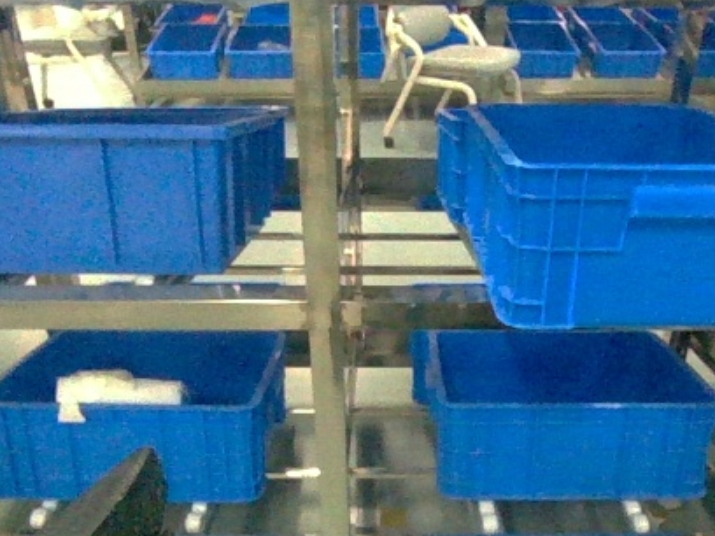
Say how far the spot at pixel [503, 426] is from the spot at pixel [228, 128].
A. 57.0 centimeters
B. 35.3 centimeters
A
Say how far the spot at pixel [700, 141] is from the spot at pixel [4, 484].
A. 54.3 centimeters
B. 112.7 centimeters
B
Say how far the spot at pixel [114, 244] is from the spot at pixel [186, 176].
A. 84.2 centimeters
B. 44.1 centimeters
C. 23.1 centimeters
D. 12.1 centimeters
D
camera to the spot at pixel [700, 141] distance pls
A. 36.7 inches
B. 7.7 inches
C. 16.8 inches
A
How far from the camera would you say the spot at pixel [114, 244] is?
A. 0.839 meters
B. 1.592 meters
A
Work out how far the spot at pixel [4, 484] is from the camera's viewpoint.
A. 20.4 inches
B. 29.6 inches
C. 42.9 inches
C
